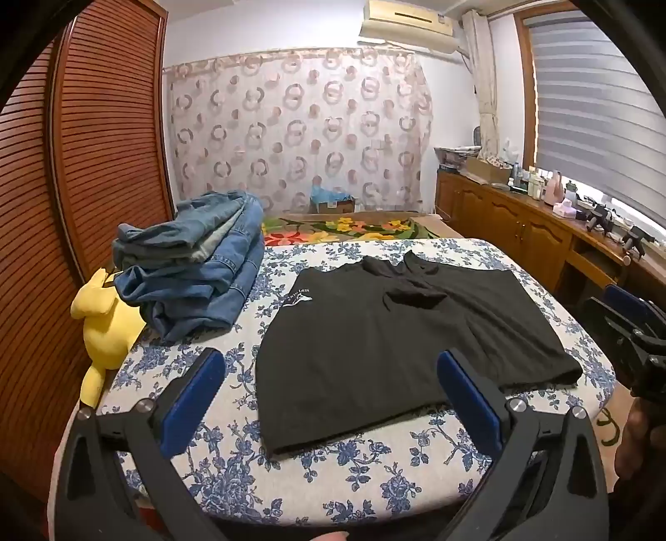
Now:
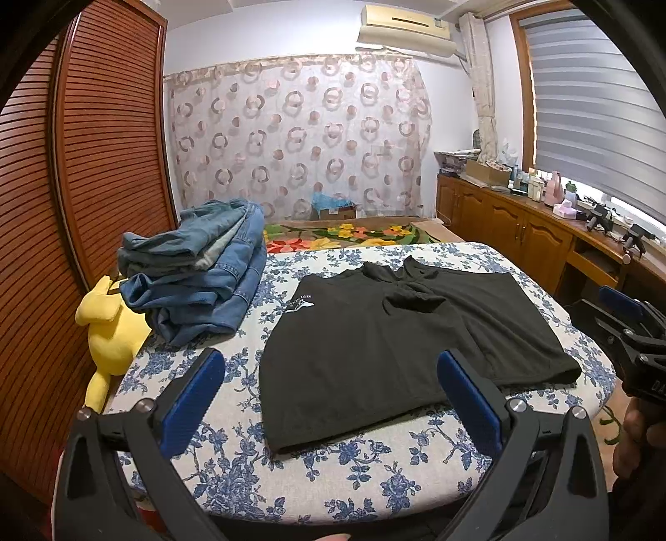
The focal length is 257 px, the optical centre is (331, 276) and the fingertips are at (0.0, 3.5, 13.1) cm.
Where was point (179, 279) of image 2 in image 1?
[174, 272]
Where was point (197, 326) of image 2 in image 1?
[192, 320]
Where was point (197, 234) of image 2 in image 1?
[194, 225]
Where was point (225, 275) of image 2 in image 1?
[222, 268]
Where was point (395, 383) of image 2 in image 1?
[396, 381]
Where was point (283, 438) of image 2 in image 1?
[280, 438]
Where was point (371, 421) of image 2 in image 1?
[371, 421]
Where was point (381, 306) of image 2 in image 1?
[381, 302]
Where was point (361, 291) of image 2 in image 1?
[360, 285]
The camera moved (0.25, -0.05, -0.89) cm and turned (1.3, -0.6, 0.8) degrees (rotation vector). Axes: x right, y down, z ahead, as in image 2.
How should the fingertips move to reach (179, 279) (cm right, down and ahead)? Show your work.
Match in image 1: (174, 272)
Lens distortion: too large to triangulate
Depth: about 29.2 cm
Right of the camera: about -19.9 cm
Down from the camera: about 0.5 cm
Offset = (right, down, depth) - fingertips = (-19.9, 0.5, 29.2) - (0.0, 3.5, 13.1) = (-19.9, -3.0, 16.1) cm
Would the fingertips close on that exact spot? no
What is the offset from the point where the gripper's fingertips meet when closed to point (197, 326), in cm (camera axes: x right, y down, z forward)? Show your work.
Match in image 1: (192, 320)
Lens distortion: too large to triangulate
Depth: about 29.3 cm
Right of the camera: about -17.3 cm
Down from the camera: about 6.5 cm
Offset = (right, down, depth) - fingertips = (-17.3, 6.5, 29.3) - (0.0, 3.5, 13.1) = (-17.3, 3.0, 16.2) cm
Would the fingertips close on that exact spot? no
